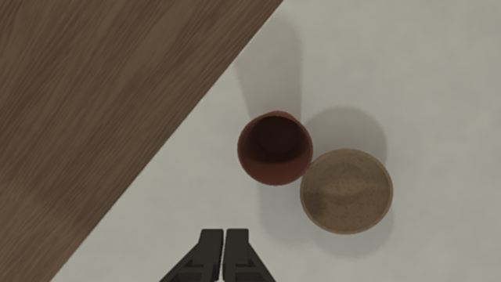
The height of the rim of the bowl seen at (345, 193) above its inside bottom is 31mm.
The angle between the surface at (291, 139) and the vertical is 89°.
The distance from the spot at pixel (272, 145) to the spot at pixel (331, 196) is 108mm.
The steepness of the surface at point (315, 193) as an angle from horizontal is 35°.
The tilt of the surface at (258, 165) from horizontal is 80°.
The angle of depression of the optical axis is 73°.
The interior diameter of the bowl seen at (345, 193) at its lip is 110mm.
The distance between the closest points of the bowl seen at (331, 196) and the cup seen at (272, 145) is 17mm.
